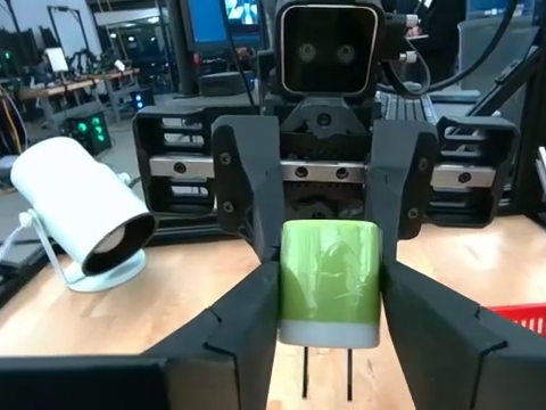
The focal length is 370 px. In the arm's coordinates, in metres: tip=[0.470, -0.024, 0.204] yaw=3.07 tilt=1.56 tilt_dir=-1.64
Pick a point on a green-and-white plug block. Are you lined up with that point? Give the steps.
Green-and-white plug block: at (330, 284)
Where the gripper would land if lowered straight down: (328, 273)
Offset right in the picture ~ 0.000 m
Offset up in the picture ~ -0.009 m
Picture right, in the arm's axes = (cos(yaw), sin(yaw)) = (cos(3.07), sin(3.07)) = (-0.997, 0.072)
Picture up, in the arm's axes = (-sin(yaw), cos(yaw)) = (-0.072, -0.997)
Move = offset right * picture right + offset up * picture up = 0.000 * (-0.997, 0.072) + (-0.009) * (-0.072, -0.997) = (0.001, 0.009) m
Target = tip + move = (0.470, -0.024) + (0.001, 0.009) = (0.471, -0.015) m
Distance to move = sqrt(0.001**2 + 0.009**2) = 0.009 m
Lined up (within 0.02 m)? 0.009 < 0.02, so yes
